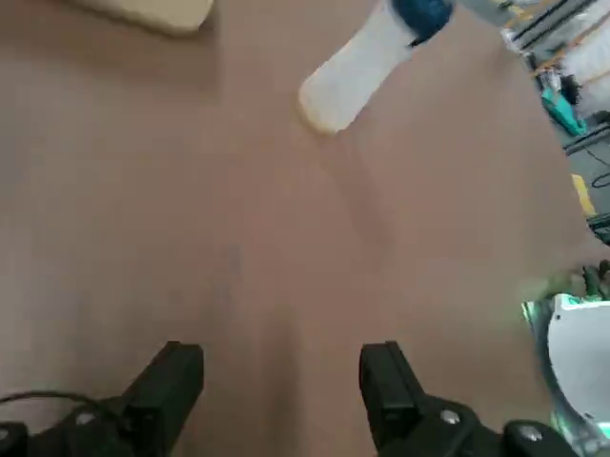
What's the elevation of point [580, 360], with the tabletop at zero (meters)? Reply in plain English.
Its height is 0.044 m.

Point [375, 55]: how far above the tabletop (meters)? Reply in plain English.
It's 0.114 m up.

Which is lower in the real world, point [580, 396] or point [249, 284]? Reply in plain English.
Point [249, 284] is lower.

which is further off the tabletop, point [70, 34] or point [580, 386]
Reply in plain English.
It's point [580, 386].

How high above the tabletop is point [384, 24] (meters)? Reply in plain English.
It's 0.134 m up.

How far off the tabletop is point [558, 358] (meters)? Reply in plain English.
It's 0.022 m up.

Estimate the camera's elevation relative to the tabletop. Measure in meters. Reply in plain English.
The camera is at 0.290 m.

